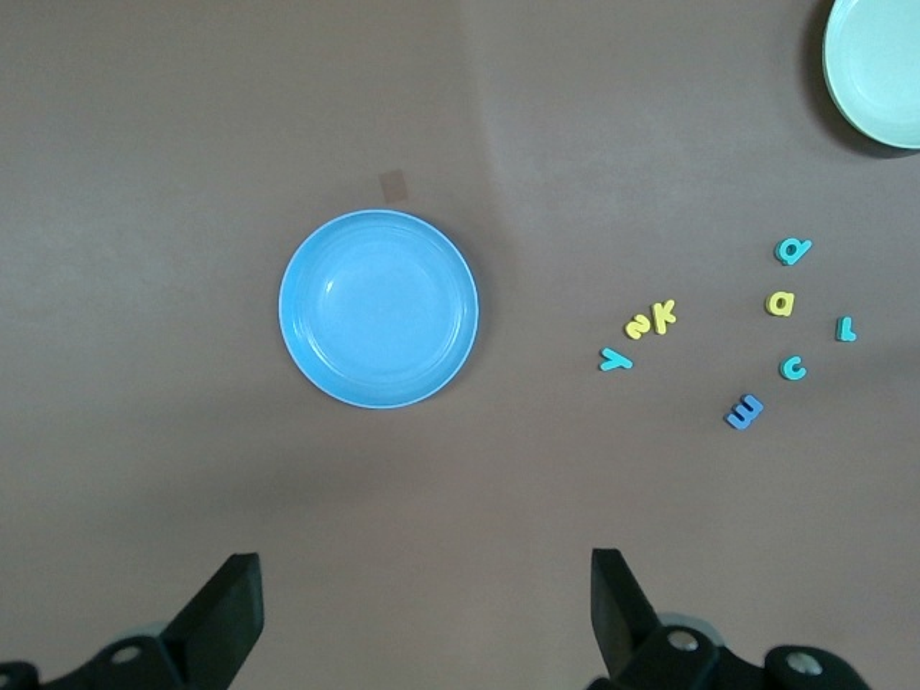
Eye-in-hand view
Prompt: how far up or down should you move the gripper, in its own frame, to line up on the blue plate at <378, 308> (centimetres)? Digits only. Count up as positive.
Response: 7.0

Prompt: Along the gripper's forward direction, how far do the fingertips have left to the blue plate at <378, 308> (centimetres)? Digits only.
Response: 41.6

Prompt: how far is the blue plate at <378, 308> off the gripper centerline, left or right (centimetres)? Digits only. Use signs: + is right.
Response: -7.8

